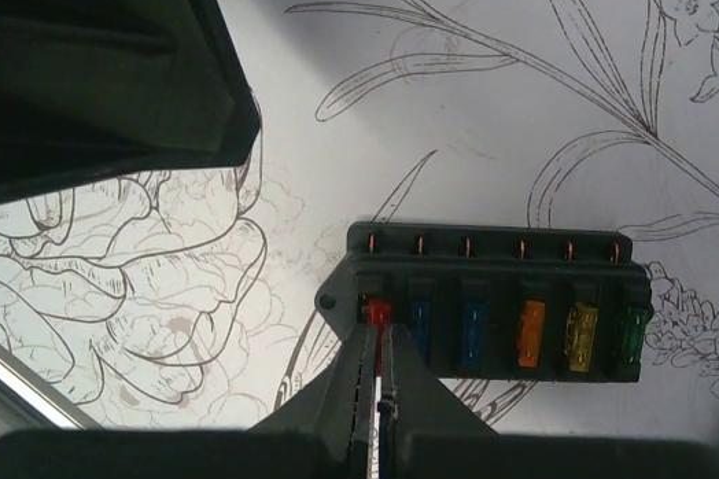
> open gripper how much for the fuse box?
1.8 inches wide.
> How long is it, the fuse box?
close to 4.0 inches
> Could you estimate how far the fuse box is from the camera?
The fuse box sits about 6.3 inches away.
